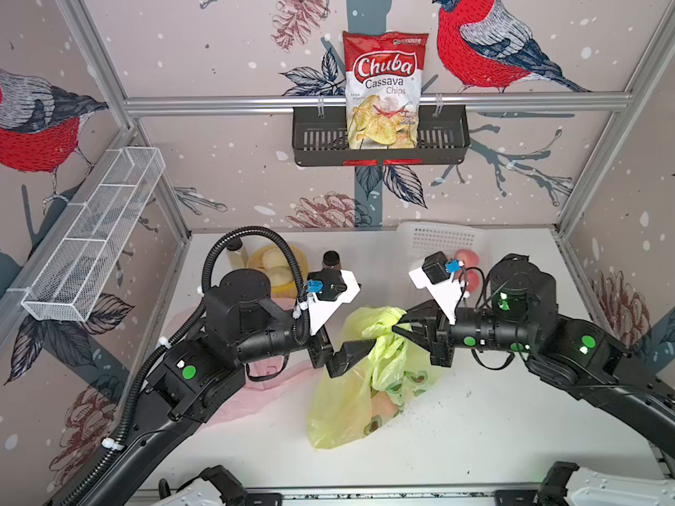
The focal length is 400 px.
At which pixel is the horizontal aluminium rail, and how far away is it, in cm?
(528, 99), 96.4 cm
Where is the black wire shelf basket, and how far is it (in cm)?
(320, 136), 95.8 cm
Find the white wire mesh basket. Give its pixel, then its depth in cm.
(93, 232), 80.1 cm
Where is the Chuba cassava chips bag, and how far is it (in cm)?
(383, 107), 87.1 cm
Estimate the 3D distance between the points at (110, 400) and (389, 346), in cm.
71.9
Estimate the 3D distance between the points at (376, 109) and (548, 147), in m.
0.54
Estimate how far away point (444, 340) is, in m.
0.52
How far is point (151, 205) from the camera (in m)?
1.12
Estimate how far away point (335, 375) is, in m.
0.54
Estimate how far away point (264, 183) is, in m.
1.16
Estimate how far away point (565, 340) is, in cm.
47.3
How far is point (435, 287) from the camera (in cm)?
52.2
